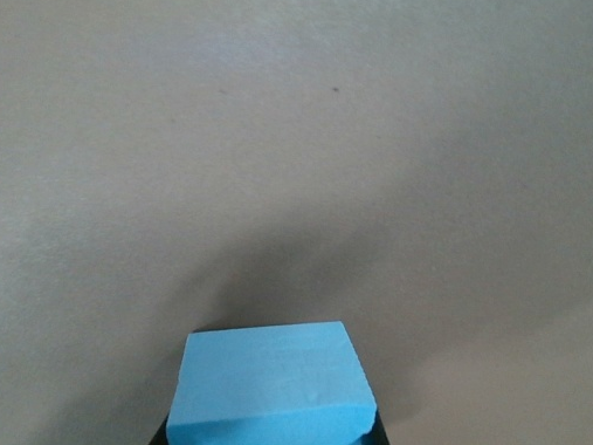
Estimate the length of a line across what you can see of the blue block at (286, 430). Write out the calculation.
Actual span ≈ 5.7 cm
Opposite edges: (167, 430), (369, 430)
Apparent span = 369 - 167 = 202 px
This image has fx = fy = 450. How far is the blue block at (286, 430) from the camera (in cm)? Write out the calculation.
Depth = focal length · actual span / apparent span = 450 · 5.7 / 202 = 12.7 cm
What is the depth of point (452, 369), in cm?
19.5
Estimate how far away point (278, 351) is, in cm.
15.7
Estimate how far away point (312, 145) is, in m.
0.164
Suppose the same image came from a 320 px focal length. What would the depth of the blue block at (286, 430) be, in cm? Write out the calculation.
Depth = focal length · actual span / apparent span = 320 · 5.7 / 202 = 9.0 cm
